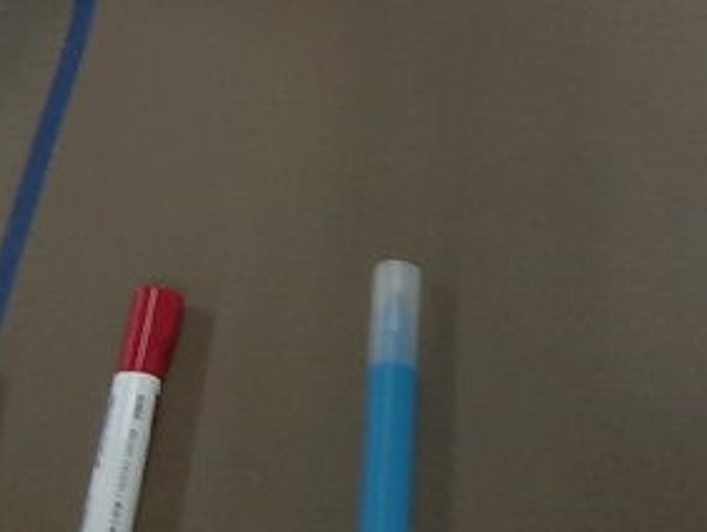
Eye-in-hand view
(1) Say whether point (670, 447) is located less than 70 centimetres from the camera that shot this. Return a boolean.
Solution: True
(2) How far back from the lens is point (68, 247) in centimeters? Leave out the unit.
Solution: 42.7
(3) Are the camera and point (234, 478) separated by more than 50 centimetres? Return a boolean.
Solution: False
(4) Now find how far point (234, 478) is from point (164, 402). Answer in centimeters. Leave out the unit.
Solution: 3.7
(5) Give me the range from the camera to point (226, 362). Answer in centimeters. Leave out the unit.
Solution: 38.9
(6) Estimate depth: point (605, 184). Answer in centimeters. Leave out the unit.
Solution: 37.2
